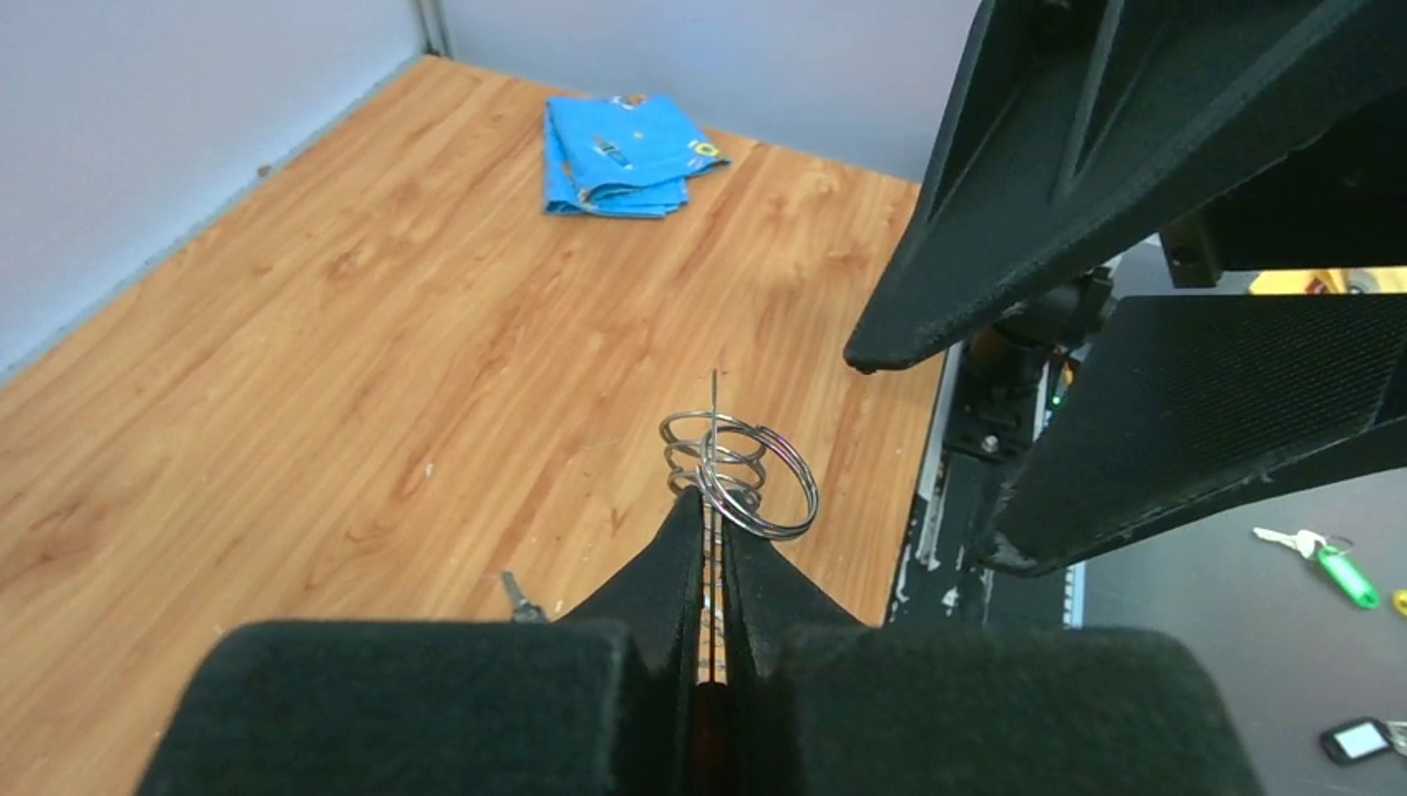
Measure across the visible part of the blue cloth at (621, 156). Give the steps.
True span ≈ 19.2 cm
Edges: (545, 156), (722, 156)
Span in pixels = 722 − 545 = 177 px
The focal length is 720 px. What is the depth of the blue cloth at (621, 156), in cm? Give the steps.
Depth = focal length × true span / span in pixels = 720 × 19.2 / 177 = 78.1 cm
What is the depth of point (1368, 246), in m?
0.137
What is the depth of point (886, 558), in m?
0.524
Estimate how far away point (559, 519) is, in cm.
52.6
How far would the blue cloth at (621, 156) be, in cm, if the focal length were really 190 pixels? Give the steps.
Depth = focal length × true span / span in pixels = 190 × 19.2 / 177 = 20.6 cm
